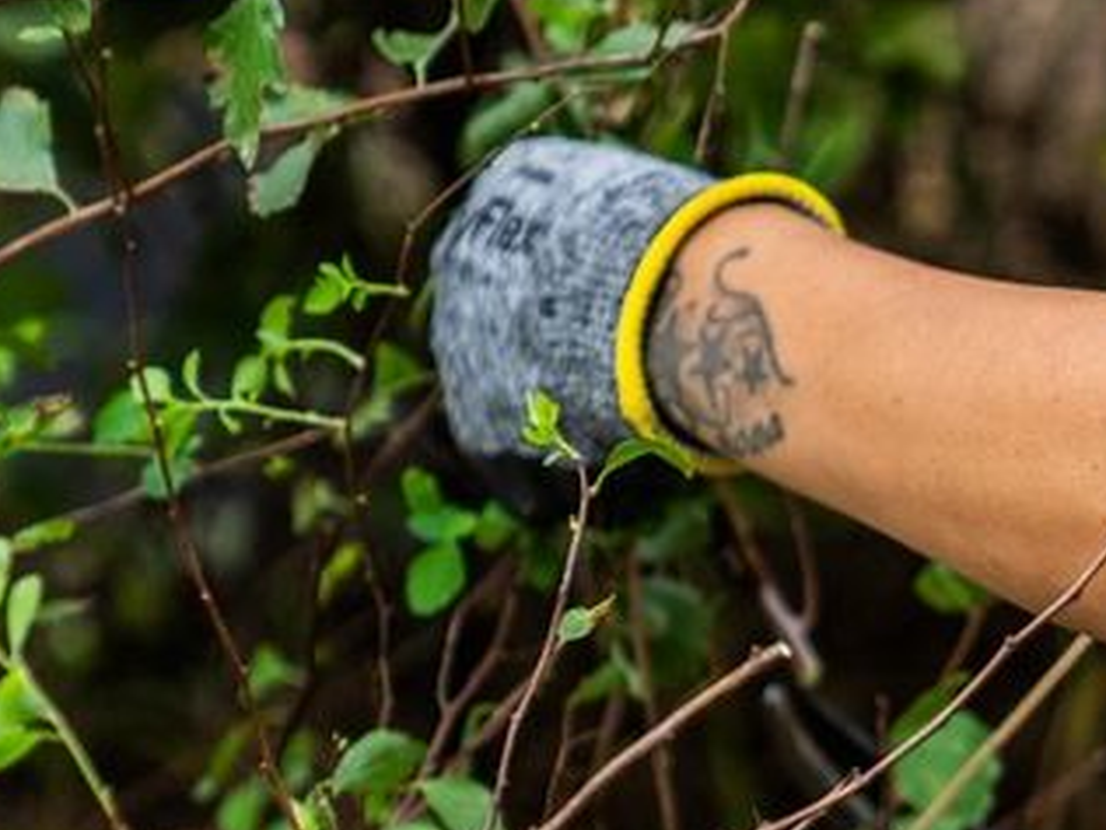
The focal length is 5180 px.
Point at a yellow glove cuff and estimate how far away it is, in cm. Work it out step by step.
Position in the image: (656, 278)
Opposite edges: (628, 429), (750, 173)
Size in pixels = √((750 − 628)² + (429 − 173)²) = 284 px
Real size ≈ 6.0 cm
Depth = focal length × real size ÷ size in pixels = 5180 × 6.0 ÷ 284 = 109.4 cm
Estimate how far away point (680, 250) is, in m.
1.096
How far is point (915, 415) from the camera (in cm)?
106.4
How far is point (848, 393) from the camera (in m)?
1.070
